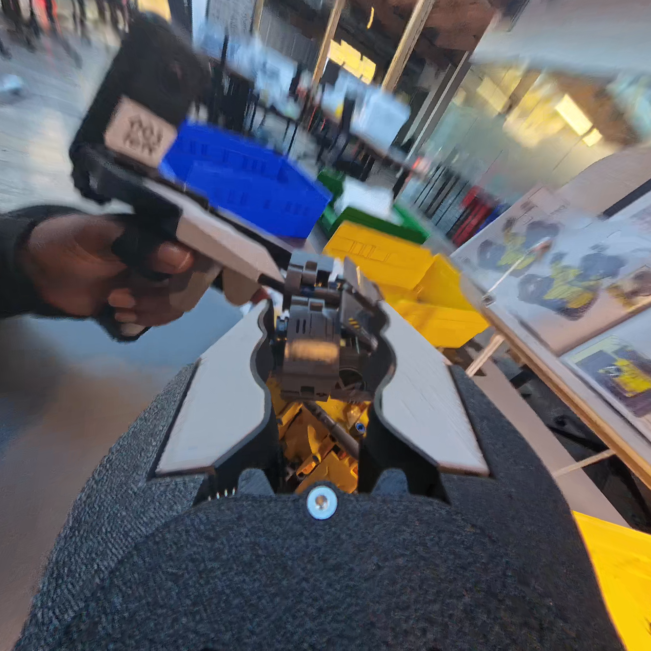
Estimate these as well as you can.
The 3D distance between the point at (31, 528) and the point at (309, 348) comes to 0.2 metres.
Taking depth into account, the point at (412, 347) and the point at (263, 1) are 7.1 metres apart.
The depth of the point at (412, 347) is 0.1 metres.
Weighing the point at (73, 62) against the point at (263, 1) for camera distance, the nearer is the point at (73, 62).
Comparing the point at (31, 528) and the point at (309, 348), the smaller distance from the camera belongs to the point at (309, 348).
